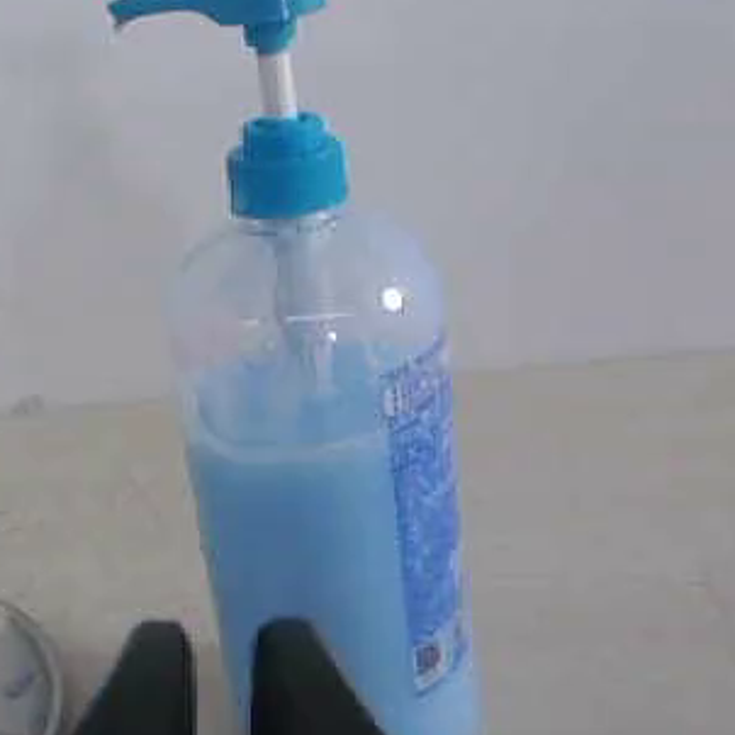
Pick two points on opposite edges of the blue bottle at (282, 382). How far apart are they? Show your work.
Actual span ≈ 8.4 cm
Edges: (181, 399), (450, 354)
Span in pixels = sqrt((450 - 181)^2 + (399 - 354)^2) = 273 px
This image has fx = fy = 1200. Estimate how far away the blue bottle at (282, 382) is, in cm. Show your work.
Depth = focal length * actual span / span in pixels = 1200 * 8.4 / 273 = 36.9 cm
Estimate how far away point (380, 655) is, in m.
0.382
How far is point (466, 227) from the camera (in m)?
0.675
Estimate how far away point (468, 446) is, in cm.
63.5
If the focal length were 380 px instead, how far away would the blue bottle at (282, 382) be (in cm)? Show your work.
Depth = focal length * actual span / span in pixels = 380 * 8.4 / 273 = 11.7 cm
